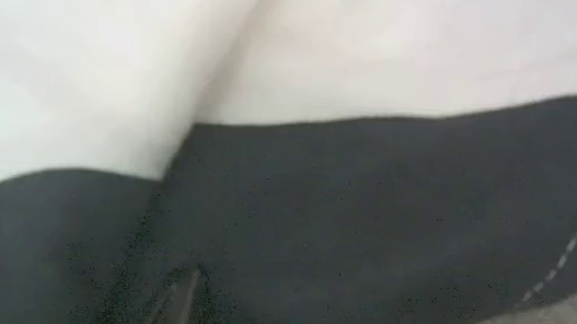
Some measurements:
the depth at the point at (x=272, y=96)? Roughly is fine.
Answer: approximately 11 cm
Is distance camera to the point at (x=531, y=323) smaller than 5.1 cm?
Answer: no
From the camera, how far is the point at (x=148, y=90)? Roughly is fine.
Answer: approximately 11 cm
